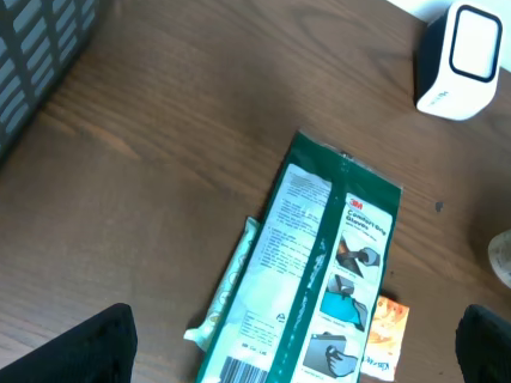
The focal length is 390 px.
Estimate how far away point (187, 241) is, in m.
0.367
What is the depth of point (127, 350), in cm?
9.5
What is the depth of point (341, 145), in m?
0.457
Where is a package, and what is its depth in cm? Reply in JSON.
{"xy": [284, 356], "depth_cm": 32.6}
